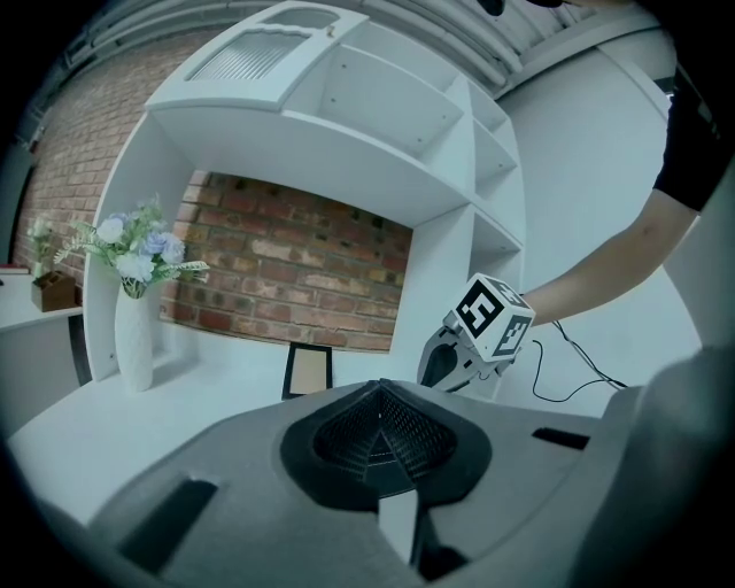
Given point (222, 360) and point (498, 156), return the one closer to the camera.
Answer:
Point (222, 360).
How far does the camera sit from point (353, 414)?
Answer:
About 7.5 cm.
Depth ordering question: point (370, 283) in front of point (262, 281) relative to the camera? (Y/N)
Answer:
N.
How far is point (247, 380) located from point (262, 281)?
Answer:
About 26.5 cm.
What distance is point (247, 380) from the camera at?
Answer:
About 33.1 cm.
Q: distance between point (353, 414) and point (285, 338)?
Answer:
About 47.7 cm.
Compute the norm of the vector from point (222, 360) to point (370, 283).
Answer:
About 47.9 cm.
